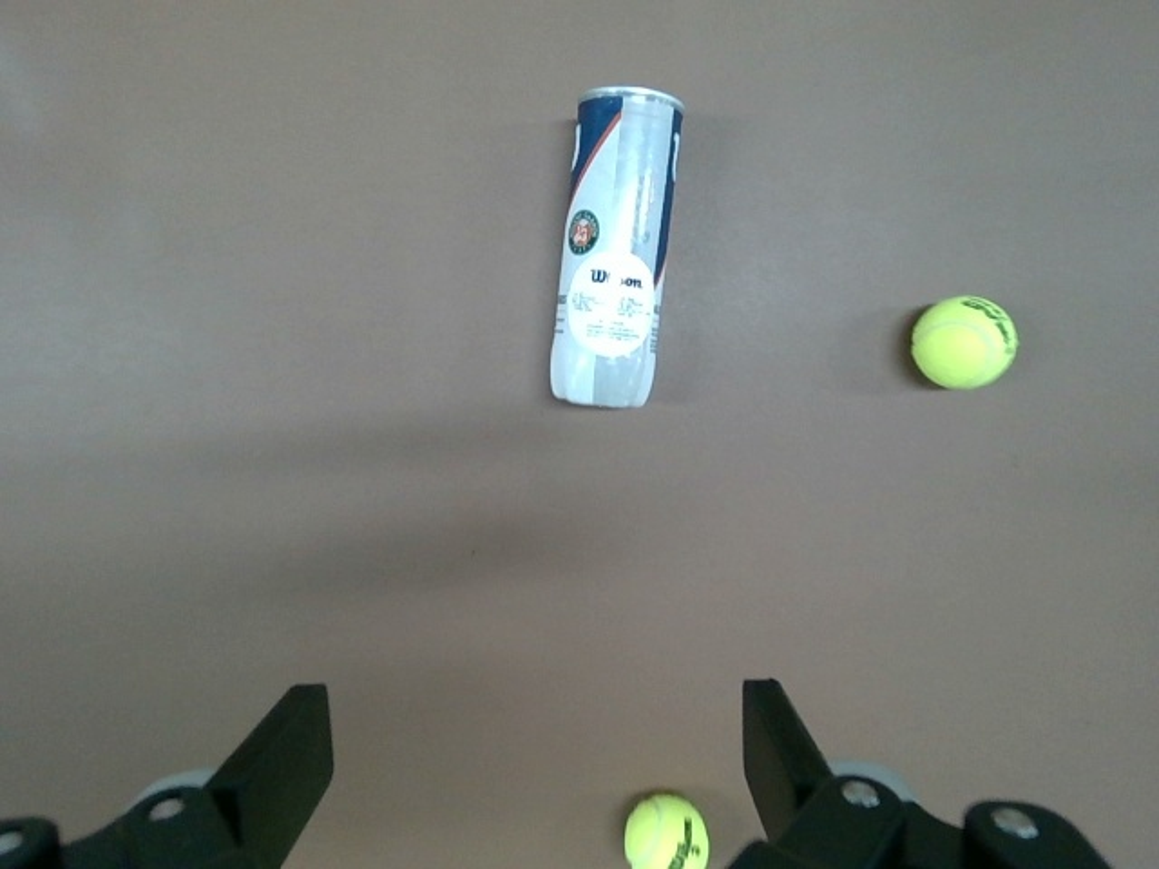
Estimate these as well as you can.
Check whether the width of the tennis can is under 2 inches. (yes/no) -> no
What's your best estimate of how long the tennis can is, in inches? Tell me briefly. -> The real-world length of the tennis can comes to approximately 8.3 inches.
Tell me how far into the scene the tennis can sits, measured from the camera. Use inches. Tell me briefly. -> The tennis can is at a depth of 18.5 inches.
